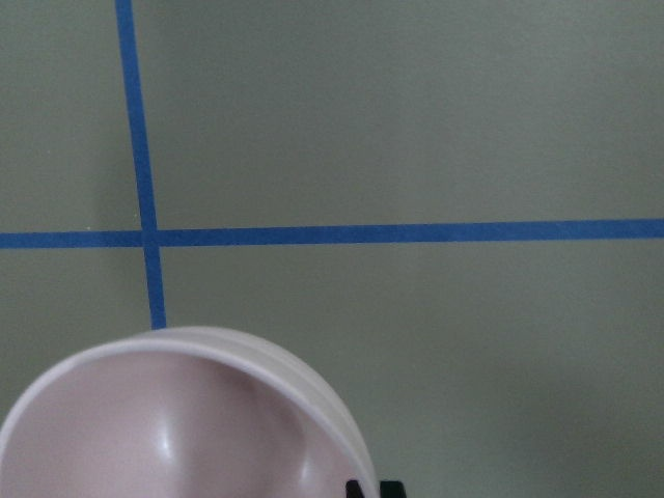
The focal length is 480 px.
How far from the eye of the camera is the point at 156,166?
282 millimetres

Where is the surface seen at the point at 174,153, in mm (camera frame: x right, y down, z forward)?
(-92, -55, 279)

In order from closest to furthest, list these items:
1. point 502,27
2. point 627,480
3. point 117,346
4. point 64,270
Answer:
point 117,346 < point 502,27 < point 627,480 < point 64,270

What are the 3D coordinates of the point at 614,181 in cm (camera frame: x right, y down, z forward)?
(14.5, -3.4, 24.6)

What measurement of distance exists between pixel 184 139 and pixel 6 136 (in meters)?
0.12

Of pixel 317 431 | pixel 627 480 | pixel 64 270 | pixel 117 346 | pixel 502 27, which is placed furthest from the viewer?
pixel 64 270

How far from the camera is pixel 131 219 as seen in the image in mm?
289

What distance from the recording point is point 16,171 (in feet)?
0.97

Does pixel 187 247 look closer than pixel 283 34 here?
No

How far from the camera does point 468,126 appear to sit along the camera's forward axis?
0.25 metres

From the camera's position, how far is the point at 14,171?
29.7 cm

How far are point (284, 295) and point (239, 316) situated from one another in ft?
0.10

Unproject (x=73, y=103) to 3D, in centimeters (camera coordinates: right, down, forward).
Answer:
(-15.4, -8.6, 28.5)

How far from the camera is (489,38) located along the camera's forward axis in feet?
0.81

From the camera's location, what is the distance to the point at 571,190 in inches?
9.82

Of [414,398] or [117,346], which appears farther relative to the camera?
[414,398]

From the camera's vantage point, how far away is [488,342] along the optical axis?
26.7cm

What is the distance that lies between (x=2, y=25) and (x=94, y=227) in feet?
0.43

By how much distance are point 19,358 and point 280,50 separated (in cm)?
25.9

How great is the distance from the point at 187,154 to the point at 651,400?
0.29 m

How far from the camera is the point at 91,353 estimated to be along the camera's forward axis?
169 millimetres

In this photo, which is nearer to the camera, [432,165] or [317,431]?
[317,431]

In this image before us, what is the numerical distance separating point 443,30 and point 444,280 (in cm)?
13.2
